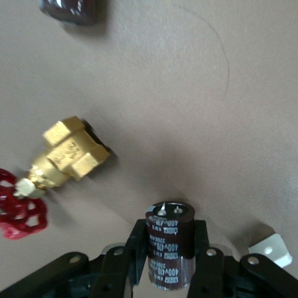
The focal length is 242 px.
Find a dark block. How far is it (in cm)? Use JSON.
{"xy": [73, 9], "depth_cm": 12.7}
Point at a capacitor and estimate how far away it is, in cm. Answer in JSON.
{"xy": [170, 245], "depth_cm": 13.4}
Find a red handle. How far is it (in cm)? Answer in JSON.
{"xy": [10, 208], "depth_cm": 14.1}
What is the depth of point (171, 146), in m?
0.163
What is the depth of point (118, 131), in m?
0.161
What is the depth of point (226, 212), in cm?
17.2
